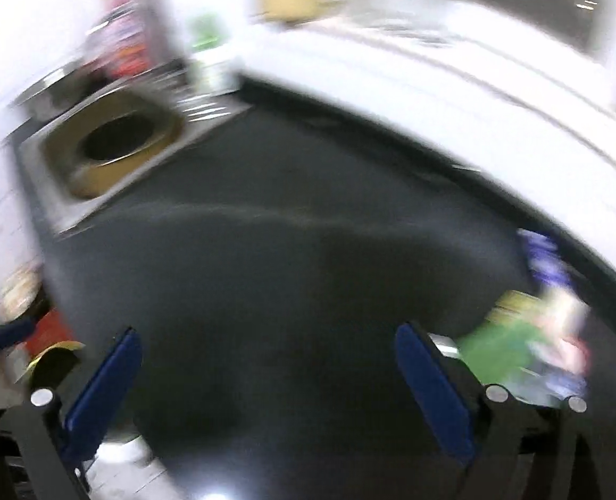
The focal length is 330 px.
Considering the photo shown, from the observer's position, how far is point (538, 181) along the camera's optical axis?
0.351 meters

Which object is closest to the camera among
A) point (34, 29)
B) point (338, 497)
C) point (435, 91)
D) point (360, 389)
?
point (338, 497)

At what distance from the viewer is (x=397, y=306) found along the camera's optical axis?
0.349 metres

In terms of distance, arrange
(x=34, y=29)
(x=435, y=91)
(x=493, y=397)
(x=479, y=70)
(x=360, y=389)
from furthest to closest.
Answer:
(x=34, y=29) → (x=435, y=91) → (x=479, y=70) → (x=360, y=389) → (x=493, y=397)

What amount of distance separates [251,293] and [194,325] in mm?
73

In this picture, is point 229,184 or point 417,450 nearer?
point 417,450

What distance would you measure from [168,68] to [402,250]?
0.709 metres

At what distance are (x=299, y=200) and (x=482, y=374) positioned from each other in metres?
0.311

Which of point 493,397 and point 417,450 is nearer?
point 493,397

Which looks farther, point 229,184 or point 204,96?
point 204,96

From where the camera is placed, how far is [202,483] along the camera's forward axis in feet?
0.794

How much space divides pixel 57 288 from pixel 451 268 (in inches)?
20.58

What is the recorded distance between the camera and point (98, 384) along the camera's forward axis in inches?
2.82

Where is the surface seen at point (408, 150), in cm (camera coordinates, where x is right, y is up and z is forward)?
(15.3, 14.7, 45.9)

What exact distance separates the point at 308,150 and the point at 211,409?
1.285ft

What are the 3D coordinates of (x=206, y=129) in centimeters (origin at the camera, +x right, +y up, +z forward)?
(-17.8, 21.6, 53.7)

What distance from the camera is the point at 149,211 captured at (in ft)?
1.421

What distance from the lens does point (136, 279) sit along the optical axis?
1.213ft

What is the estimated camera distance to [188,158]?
50.0cm

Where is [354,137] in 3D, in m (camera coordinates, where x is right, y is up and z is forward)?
(0.079, 0.184, 0.515)

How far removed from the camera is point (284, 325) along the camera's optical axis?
339 mm

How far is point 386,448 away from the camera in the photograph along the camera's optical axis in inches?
10.41

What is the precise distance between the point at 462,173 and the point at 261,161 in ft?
0.982
